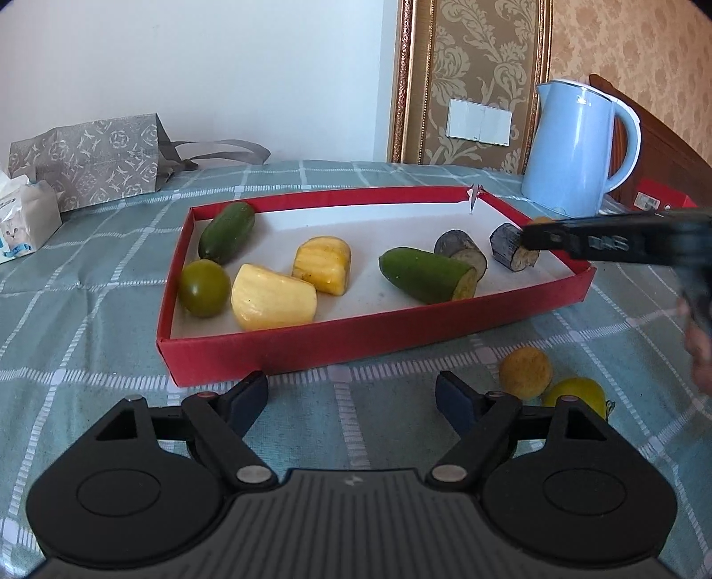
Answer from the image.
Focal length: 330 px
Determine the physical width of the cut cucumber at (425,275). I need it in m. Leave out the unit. 0.033
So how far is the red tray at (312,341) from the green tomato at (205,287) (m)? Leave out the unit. 0.079
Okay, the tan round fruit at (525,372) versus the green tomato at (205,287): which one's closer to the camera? tan round fruit
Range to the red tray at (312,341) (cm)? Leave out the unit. 15.7
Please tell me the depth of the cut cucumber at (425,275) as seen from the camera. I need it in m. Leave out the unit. 0.211
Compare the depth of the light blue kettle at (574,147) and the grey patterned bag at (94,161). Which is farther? light blue kettle
